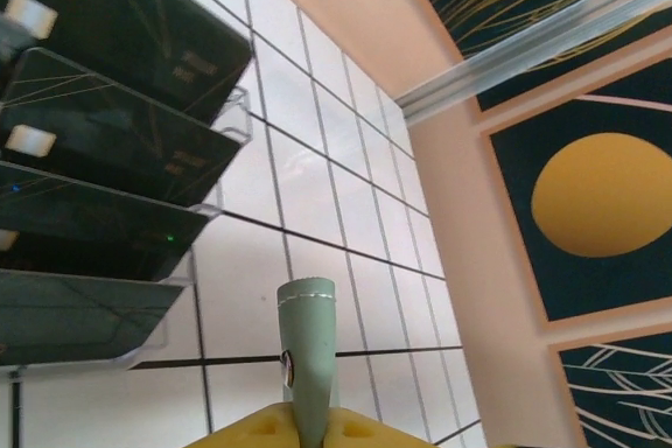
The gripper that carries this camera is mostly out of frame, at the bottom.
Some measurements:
**To aim at the card holder at <309, 342>, where should the TCP go, across and up or down?**
Right by 1 millimetre, up by 21 millimetres

**i need the depth for the card holder at <309, 342>**
86 millimetres

